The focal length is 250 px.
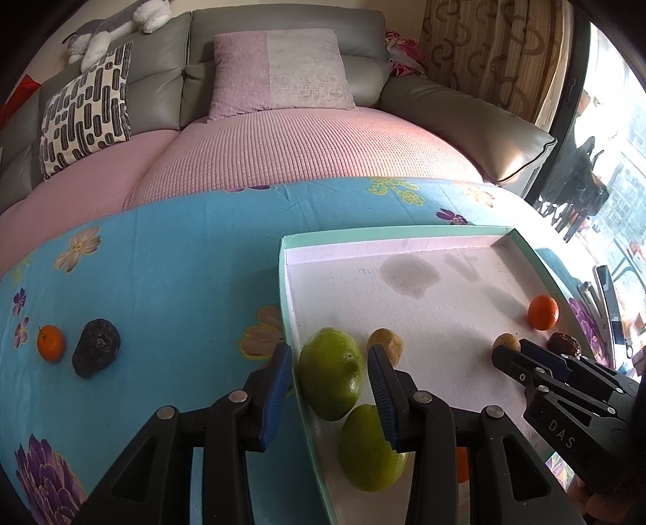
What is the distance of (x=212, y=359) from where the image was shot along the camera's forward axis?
0.15 m

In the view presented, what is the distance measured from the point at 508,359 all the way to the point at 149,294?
0.953ft

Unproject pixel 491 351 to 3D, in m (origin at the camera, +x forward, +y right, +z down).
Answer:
(0.171, 0.139, 0.056)

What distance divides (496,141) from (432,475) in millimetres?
665

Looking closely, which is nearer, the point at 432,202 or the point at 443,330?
the point at 443,330

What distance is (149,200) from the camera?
0.962 feet

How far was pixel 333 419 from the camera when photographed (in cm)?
12.1

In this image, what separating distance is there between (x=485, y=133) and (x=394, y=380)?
2.151 feet

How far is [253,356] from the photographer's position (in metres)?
0.16

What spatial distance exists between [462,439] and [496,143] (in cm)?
64.2

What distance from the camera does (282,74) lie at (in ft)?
1.51

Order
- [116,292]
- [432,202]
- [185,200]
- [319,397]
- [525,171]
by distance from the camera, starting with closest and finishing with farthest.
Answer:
1. [319,397]
2. [116,292]
3. [185,200]
4. [432,202]
5. [525,171]

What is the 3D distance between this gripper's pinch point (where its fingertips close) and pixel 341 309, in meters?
0.06

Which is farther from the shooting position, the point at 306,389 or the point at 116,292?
the point at 116,292

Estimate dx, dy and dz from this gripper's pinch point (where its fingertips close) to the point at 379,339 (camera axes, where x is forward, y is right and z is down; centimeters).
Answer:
(2.2, 3.3, 0.0)

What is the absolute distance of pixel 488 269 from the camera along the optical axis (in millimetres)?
232

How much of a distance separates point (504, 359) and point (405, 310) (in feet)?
0.29

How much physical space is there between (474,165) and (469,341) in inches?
19.47

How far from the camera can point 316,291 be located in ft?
0.63

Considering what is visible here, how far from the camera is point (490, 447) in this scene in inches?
1.91

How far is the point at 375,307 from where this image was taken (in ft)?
0.62

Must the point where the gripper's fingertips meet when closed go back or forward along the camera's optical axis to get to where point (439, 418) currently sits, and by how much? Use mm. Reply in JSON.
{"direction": "back", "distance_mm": 67}

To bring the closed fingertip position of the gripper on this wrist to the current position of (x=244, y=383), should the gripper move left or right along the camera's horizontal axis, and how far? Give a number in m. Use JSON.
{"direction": "left", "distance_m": 0.054}

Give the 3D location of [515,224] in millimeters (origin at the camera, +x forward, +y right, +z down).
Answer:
(308, 305, -98)

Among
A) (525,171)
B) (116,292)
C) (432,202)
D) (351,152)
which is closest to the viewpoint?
(116,292)

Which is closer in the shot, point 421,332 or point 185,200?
point 421,332

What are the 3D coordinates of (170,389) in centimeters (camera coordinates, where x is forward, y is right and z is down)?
(13.3, -10.6, 7.1)
